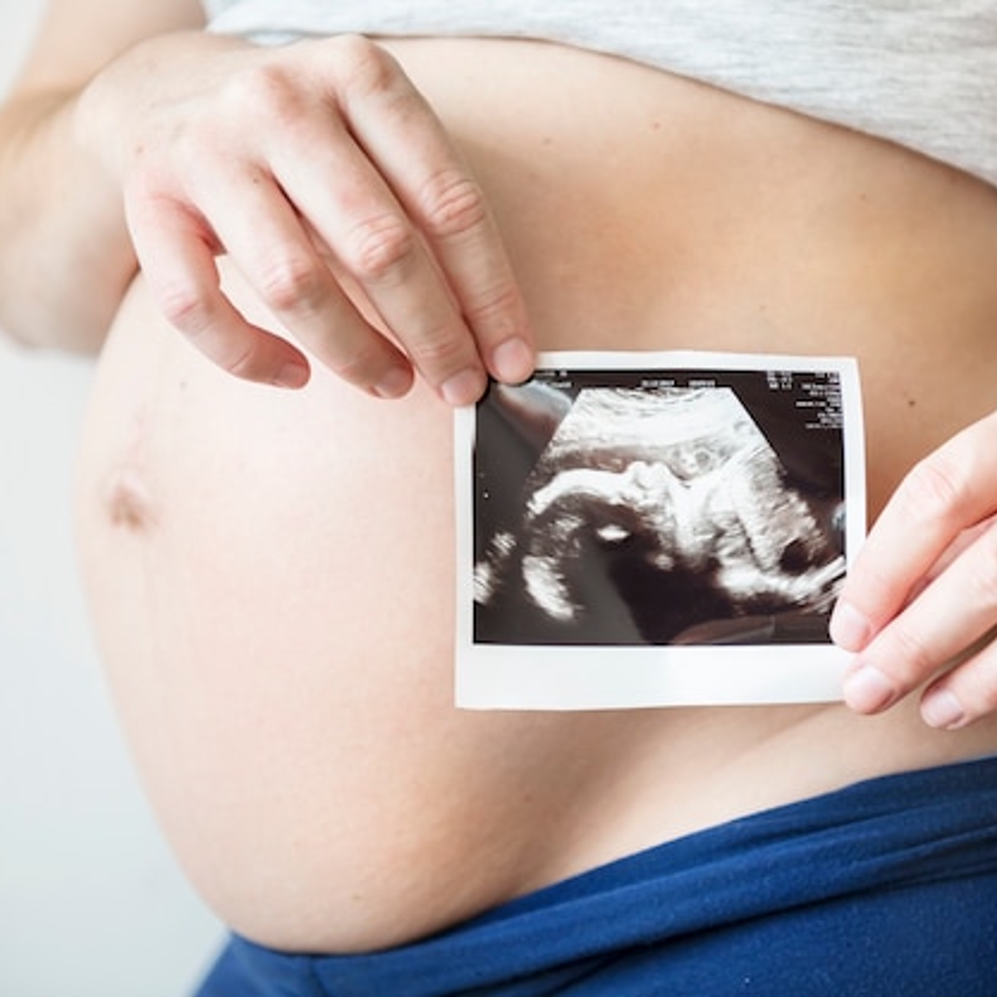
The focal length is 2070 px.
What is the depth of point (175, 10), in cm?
73.4
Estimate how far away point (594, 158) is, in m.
0.590
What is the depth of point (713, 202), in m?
0.593
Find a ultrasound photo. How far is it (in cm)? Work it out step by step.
Pixel: (658, 508)
Edges: (462, 551), (859, 465)
Apparent size = sqrt((859 - 462)^2 + (551 - 465)^2) = 406 px
Real size: about 11.0 cm
Distance from the camera = focal length * real size / apparent size = 2070 * 11.0 / 406 = 56.1 cm
